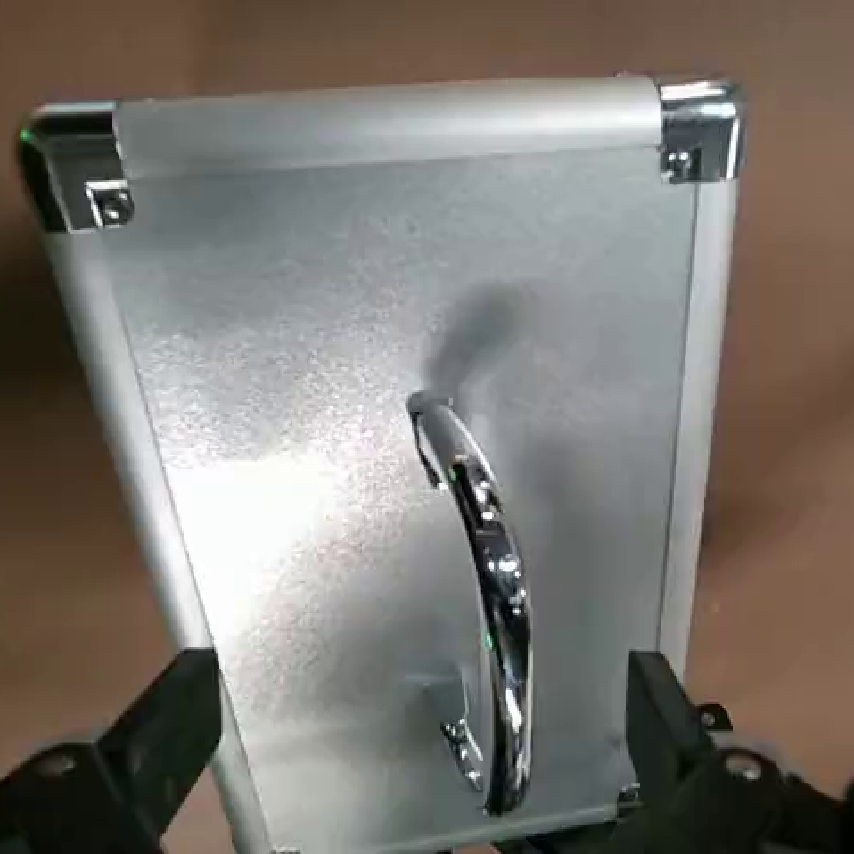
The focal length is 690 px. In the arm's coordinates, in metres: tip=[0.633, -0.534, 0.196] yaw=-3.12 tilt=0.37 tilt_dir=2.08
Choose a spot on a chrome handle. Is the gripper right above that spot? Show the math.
Chrome handle: pixel (487, 587)
Going straight down, the gripper lands at: (413, 570)
Error right in the image ≈ 0.013 m
Error up in the image ≈ 0.025 m (measured parallel to the ground, though from here the point appears below the landing spot)
Image right, in the arm's axes = (cos(yaw), sin(yaw)) = (cos(-3.12), sin(-3.12)) = (-1.000, -0.022)
Image up, in the arm's axes = (-sin(yaw), cos(yaw)) = (0.022, -1.000)
Move = error right · image right + error up · image up = 0.013 · (-1.000, -0.022) + 0.025 · (0.022, -1.000) = (-0.012, -0.025) m
Goal = tip + move = (0.633, -0.534) + (-0.012, -0.025) = (0.621, -0.559) m
Length of the move = √((-0.012)² + (-0.025)²) = 0.028 m
Lined up (within 0.02 m)? 0.028 ≥ 0.02, so no
